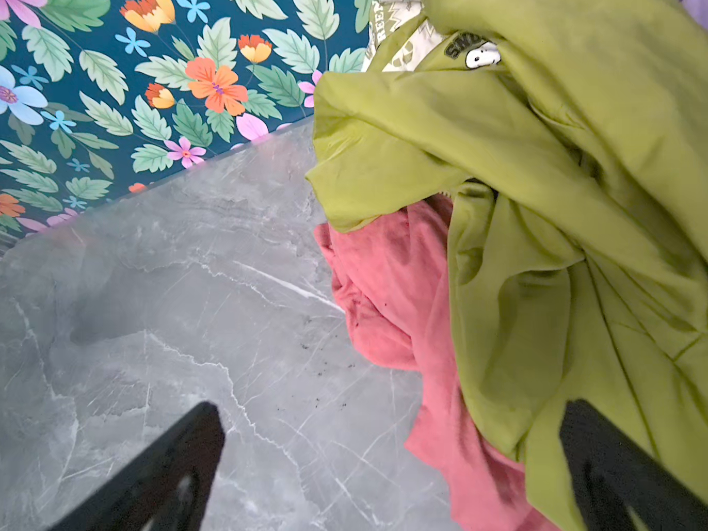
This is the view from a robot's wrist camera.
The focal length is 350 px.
To place the salmon-pink cloth at (385, 260) at the green cloth at (657, 271), the robot would have to move it horizontally to the right in the image.
the depth move for the salmon-pink cloth at (385, 260) to reach the green cloth at (657, 271), relative to the camera, is closer
